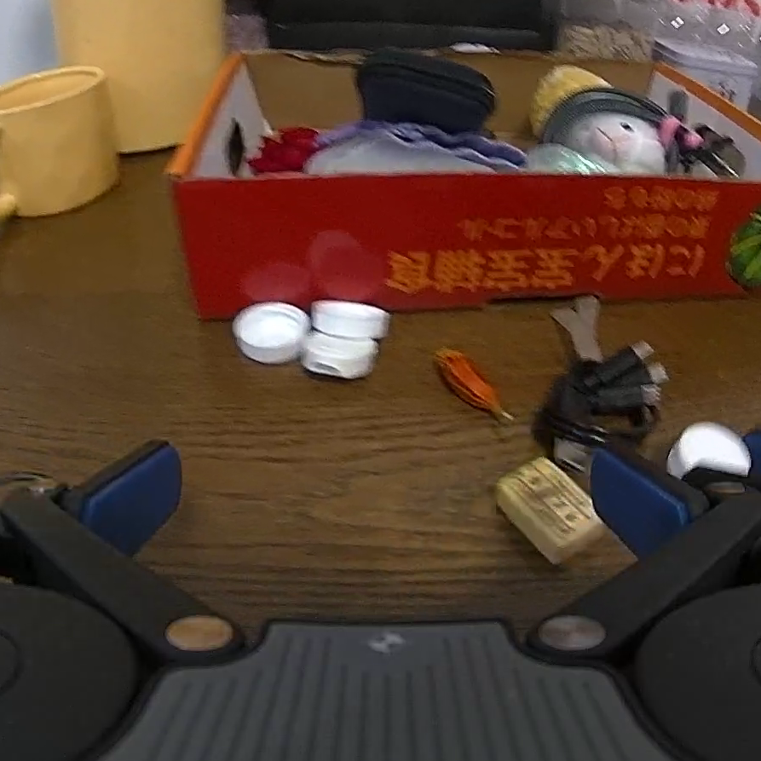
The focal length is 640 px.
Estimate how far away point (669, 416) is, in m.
0.232
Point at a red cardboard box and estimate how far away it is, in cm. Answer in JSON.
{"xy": [398, 242], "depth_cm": 26.0}
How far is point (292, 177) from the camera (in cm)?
23.8
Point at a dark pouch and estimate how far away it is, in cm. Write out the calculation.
Pixel: (403, 84)
Edges: (356, 80), (494, 102)
Span in the image = sqrt((494 - 356)**2 + (102 - 80)**2) = 140 px
True span ~ 6.9 cm
Distance = focal length * true span / span in the image = 640 * 6.9 / 140 = 31.5 cm
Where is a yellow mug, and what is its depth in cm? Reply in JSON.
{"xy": [43, 135], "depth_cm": 33.7}
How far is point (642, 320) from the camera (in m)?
0.283
